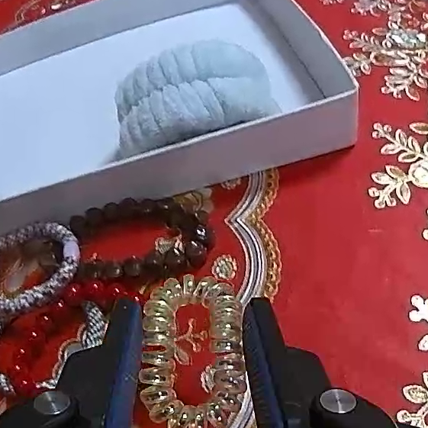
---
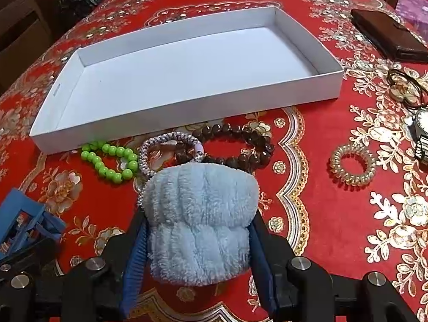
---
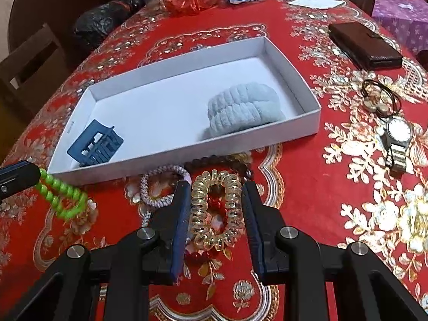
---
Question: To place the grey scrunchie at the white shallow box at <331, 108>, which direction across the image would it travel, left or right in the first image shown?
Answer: Right.

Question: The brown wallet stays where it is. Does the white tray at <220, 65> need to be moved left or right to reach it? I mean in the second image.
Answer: Right.

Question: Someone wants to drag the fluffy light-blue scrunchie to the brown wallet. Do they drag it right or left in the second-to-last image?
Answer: Right.

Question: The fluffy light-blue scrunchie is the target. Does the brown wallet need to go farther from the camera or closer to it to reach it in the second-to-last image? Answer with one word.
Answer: Closer.

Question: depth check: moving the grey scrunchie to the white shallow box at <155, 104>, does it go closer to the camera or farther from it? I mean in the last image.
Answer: Farther.

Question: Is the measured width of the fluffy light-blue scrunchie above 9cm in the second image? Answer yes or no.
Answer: No.

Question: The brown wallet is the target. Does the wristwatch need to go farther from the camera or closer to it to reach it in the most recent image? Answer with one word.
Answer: Farther.

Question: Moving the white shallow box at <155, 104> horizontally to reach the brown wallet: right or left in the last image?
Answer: Right.

